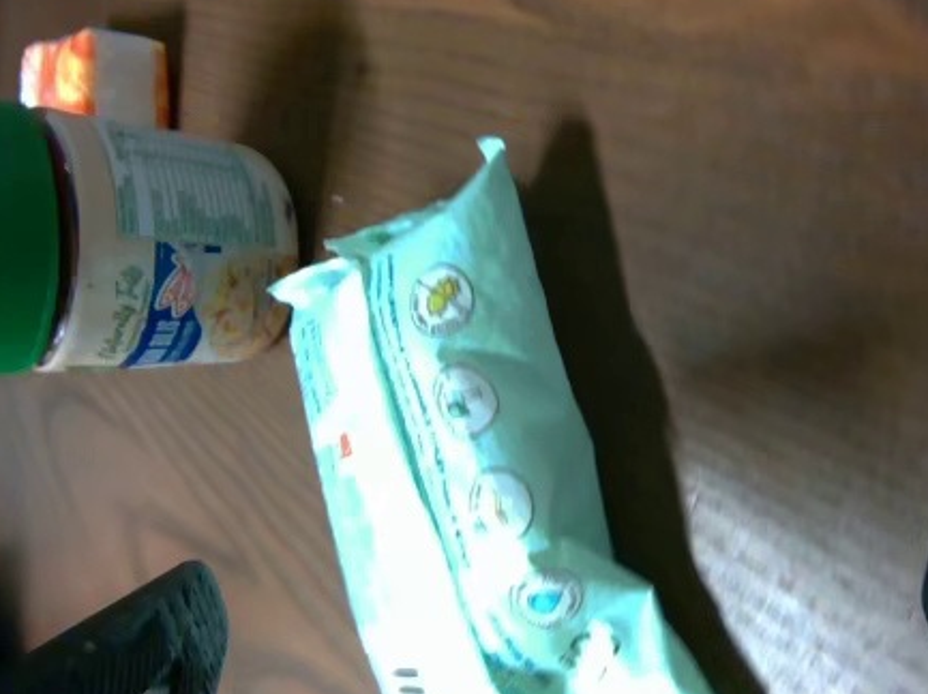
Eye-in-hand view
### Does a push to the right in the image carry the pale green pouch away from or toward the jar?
Away from

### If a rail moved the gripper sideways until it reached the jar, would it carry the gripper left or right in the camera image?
Left

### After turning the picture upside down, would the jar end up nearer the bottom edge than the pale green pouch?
Yes

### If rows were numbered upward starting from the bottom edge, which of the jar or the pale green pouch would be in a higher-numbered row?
The jar

